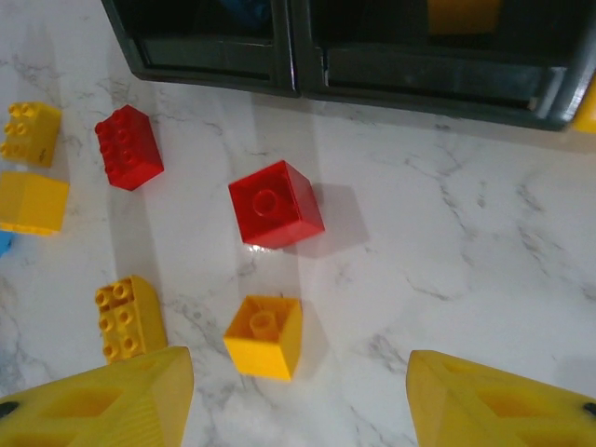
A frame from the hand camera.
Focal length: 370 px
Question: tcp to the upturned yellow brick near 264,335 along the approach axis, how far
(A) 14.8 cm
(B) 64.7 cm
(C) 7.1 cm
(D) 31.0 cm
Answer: (C)

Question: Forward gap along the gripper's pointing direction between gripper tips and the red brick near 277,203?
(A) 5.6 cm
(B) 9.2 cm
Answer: (B)

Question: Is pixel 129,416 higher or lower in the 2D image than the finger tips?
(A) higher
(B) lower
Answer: (B)

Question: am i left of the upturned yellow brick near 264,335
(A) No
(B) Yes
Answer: (A)

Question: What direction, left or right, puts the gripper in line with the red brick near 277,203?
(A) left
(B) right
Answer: (A)

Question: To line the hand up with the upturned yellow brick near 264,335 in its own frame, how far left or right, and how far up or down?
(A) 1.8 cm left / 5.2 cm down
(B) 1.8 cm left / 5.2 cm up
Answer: (A)

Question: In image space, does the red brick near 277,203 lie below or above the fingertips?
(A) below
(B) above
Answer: (B)

